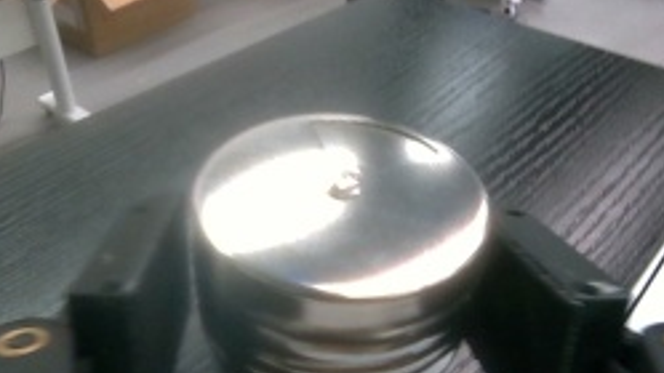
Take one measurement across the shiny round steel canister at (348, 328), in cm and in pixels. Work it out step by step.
Physical span ≈ 3.0 cm
Opposite edges: (198, 281), (442, 359)
Span in pixels = sqrt((442 - 198)^2 + (359 - 281)^2) = 256 px
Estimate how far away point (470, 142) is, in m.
0.222
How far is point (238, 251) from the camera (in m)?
0.061
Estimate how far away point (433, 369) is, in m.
0.070
